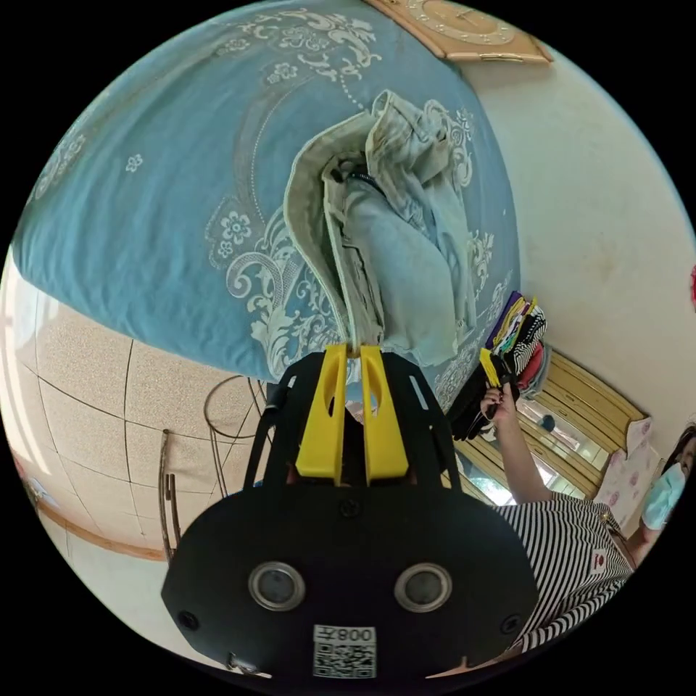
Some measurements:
### What distance is pixel (362,499) from the camera at? (in millimeters) A rough figure will do. Use a full sentence.
The distance between the lens and pixel (362,499) is 49 mm.

### Where along the depth axis is pixel (368,493), counting from the camera? (in millimeters) A rough figure will do. Use a full sentence.
In camera coordinates, pixel (368,493) has a depth of 50 mm.

